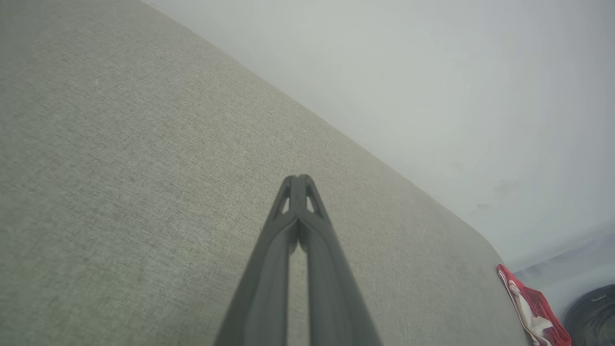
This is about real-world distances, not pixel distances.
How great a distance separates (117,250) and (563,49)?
86.7 cm

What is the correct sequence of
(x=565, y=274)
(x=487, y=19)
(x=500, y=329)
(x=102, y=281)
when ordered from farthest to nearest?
(x=565, y=274) > (x=487, y=19) > (x=500, y=329) > (x=102, y=281)

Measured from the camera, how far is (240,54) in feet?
1.89

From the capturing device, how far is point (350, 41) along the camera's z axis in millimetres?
538

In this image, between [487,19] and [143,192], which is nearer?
[143,192]

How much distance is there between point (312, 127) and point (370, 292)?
26.0 cm

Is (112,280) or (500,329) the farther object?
(500,329)

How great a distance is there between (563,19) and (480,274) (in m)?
0.58

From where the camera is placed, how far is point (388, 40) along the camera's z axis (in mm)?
530

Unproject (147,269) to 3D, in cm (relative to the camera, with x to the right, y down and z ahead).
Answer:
(-10.4, 6.8, 14.8)

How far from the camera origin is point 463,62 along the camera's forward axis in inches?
21.42

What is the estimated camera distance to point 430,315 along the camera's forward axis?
271 mm

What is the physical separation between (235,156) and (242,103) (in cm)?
10.6

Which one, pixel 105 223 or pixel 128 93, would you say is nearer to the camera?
pixel 105 223

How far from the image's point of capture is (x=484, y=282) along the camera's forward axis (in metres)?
0.41

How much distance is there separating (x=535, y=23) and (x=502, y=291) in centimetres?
57.8

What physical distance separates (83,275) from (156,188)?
0.230ft

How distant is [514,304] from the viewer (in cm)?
44.4

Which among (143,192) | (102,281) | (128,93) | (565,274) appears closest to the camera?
(102,281)

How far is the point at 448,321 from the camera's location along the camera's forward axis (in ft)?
0.93

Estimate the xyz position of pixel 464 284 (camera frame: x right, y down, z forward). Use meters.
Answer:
(0.247, 0.189, 0.362)

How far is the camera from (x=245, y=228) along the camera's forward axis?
0.669 feet

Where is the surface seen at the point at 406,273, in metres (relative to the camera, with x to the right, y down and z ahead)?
(0.123, 0.136, 0.291)
